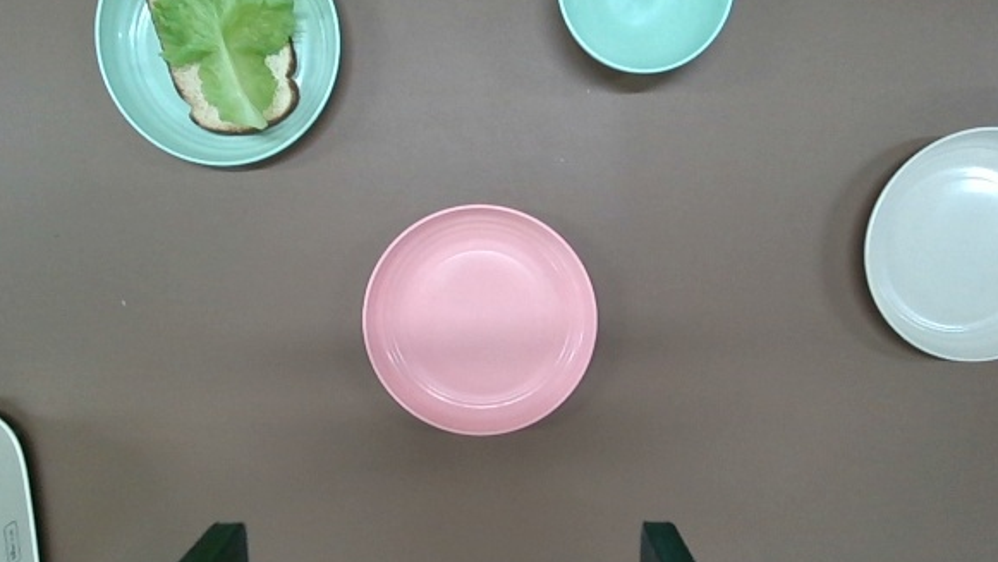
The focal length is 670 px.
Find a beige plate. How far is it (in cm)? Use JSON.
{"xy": [955, 246], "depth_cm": 56.0}
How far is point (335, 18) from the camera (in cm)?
53.7
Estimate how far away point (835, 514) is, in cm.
60.3
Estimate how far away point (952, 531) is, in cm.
60.3
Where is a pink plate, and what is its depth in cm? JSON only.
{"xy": [480, 317], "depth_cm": 58.2}
